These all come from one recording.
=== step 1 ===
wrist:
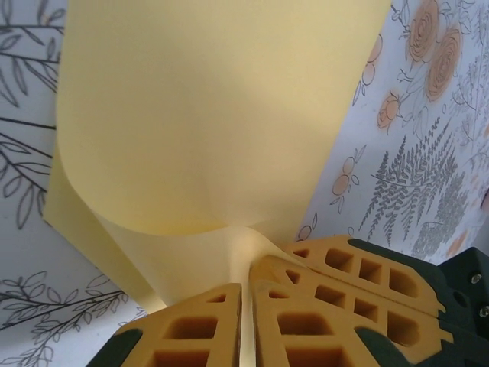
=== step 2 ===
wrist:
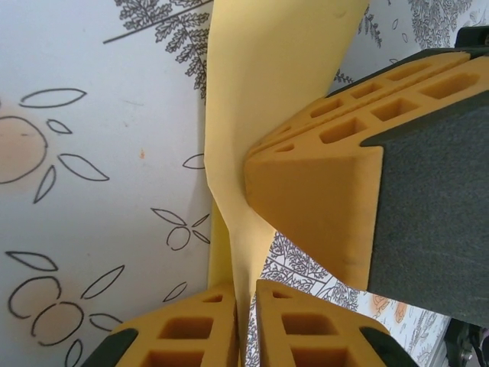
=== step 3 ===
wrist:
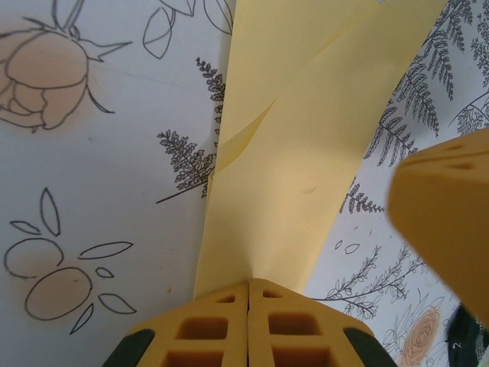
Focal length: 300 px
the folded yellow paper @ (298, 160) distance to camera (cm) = 9
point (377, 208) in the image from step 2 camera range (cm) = 6
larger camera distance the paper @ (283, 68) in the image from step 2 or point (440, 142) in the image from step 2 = paper @ (283, 68) in the image from step 2
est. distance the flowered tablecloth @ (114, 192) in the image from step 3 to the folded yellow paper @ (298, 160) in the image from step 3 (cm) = 5
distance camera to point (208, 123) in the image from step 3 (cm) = 8
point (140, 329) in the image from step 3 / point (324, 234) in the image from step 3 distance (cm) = 7
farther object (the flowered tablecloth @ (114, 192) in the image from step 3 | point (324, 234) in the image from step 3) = point (324, 234) in the image from step 3
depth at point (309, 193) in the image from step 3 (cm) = 10
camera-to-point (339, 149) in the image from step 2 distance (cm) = 6
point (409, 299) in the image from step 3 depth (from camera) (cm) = 16
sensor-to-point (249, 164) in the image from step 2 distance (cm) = 8
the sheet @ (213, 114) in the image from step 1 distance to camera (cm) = 9
